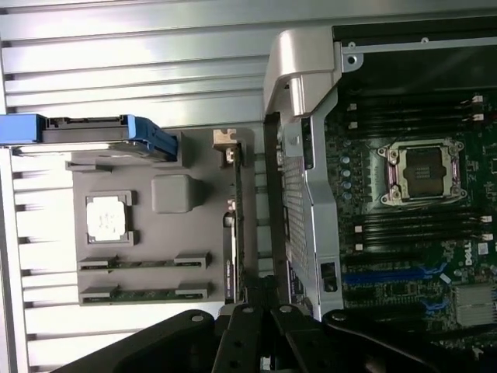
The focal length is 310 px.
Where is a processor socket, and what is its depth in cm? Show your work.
Pixel: (423, 176)
Endpoints: (387, 174), (458, 170)
Apparent size = sqrt((458 - 387)^2 + (174 - 170)^2) = 71 px
Actual size ≈ 8.4 cm
Depth = focal length * actual size / apparent size = 310 * 8.4 / 71 = 36.7 cm
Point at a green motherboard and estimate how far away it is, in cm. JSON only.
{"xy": [411, 161], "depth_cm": 35.2}
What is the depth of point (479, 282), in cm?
35.7
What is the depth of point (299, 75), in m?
0.206
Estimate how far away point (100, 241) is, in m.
0.350
